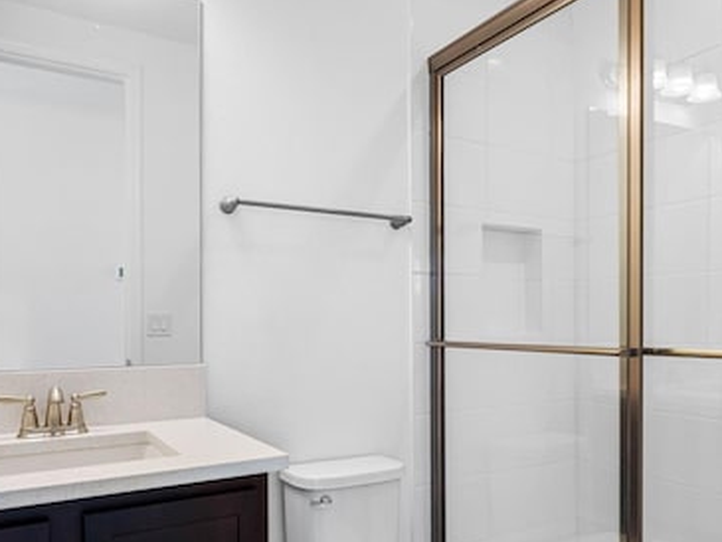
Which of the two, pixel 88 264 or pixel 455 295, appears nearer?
pixel 88 264

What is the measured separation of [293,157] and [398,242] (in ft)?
1.43

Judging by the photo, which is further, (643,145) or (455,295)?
(455,295)

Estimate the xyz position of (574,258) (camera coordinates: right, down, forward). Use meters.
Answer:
(0.58, -0.03, 1.74)

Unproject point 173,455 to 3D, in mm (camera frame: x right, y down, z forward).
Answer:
(-389, 382, 1227)

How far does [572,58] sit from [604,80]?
0.13 metres

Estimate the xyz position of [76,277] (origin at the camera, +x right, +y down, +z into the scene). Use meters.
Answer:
(-0.71, 0.02, 1.49)

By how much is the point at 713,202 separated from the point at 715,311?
0.88ft

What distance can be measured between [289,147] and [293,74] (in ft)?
0.71

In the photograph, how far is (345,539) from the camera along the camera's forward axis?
1.61 meters

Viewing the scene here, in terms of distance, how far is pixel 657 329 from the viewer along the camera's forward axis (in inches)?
60.2

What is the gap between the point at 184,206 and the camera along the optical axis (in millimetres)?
1624

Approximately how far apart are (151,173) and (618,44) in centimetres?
122

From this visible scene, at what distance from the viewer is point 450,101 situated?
206cm

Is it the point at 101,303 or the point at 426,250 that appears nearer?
the point at 101,303

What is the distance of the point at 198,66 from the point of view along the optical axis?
166 centimetres

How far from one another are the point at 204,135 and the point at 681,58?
47.5 inches

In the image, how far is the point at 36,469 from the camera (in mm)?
1265

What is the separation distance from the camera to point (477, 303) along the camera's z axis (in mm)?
1956

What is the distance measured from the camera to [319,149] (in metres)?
1.85

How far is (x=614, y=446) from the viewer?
1603mm
